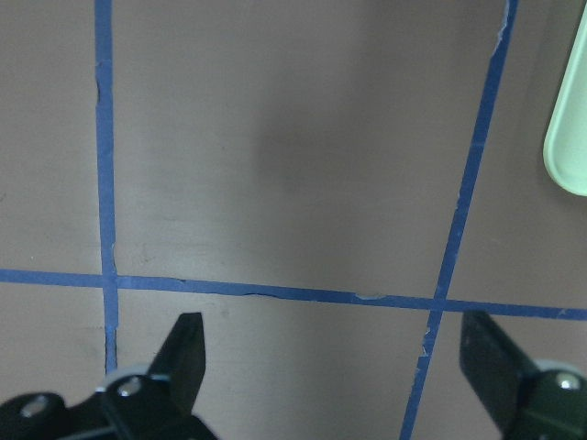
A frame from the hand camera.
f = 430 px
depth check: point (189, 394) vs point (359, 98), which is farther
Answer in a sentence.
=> Point (359, 98) is further.
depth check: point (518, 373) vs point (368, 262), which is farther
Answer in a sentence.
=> Point (368, 262) is further.
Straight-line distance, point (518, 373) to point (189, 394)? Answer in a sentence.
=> The distance is about 0.090 m.
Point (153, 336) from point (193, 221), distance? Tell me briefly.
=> Roughly 0.095 m.
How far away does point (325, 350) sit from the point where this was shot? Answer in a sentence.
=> I'd estimate 0.323 m.
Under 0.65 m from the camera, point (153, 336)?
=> Yes
